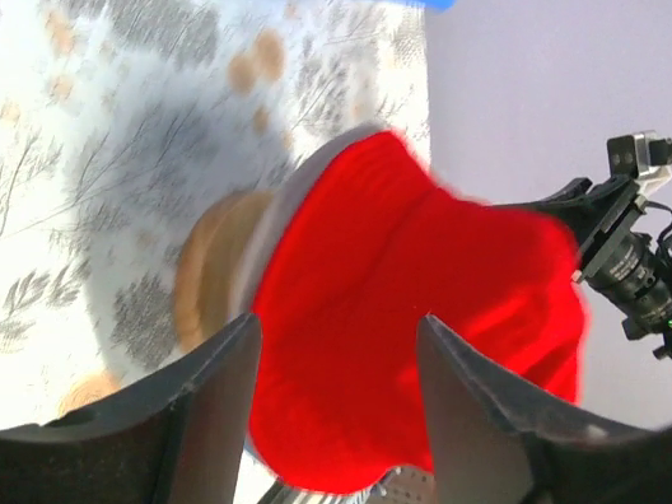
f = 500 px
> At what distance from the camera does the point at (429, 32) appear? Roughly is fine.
It's roughly 73 cm from the lens.
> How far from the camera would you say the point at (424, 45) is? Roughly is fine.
71 cm or so.
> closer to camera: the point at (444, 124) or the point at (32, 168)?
The point at (32, 168) sits closer.
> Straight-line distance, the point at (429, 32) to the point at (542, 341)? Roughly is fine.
About 62 cm.
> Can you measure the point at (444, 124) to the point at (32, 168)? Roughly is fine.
Around 64 cm, point to point.
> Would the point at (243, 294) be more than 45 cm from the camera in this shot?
no
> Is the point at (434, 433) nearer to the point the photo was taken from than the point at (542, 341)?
yes
